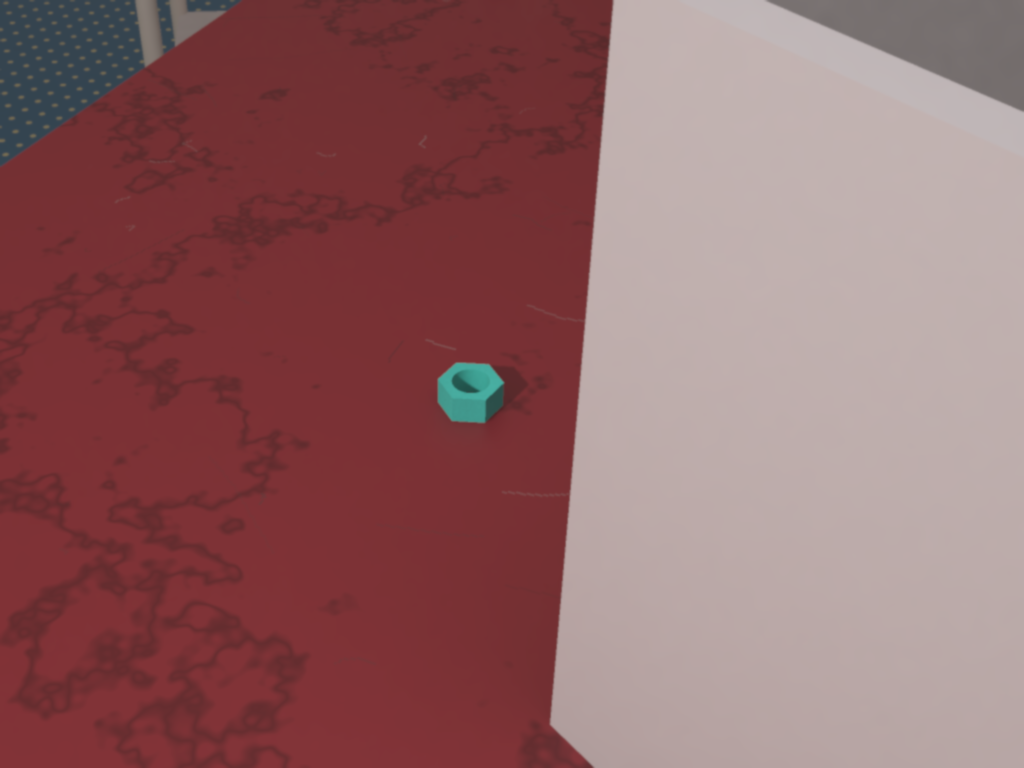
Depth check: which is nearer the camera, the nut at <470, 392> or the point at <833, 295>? point at <833, 295>
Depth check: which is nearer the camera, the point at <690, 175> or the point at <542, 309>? point at <690, 175>
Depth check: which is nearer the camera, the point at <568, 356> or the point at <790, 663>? point at <790, 663>
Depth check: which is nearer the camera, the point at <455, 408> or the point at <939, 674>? point at <939, 674>
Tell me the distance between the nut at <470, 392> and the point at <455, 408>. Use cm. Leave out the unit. 1.5
